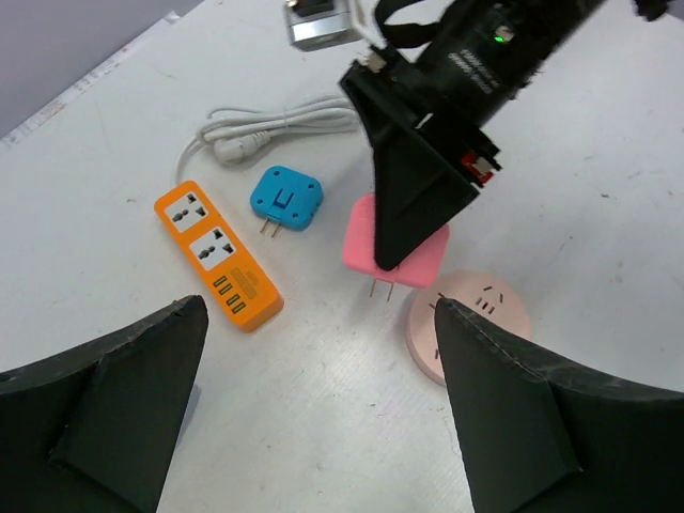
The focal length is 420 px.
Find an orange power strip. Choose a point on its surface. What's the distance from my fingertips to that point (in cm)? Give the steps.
Where the fingertips would meet: pixel (318, 307), depth: about 14.9 cm
Orange power strip: pixel (250, 299), depth: about 36.9 cm
Ahead = object depth - fingertip depth = 36.9 - 14.9 = 22.0 cm
Right of the fingertips: about -6.8 cm
Down from the fingertips: about 1.8 cm
Distance = sqrt(ahead^2 + right^2 + down^2) = sqrt(22.0^2 + (-6.8)^2 + 1.8^2) = 23.1 cm
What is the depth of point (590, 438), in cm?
5.8
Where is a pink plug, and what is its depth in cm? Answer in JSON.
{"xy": [419, 271], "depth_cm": 27.9}
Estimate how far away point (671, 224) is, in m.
0.405
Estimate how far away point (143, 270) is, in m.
0.419
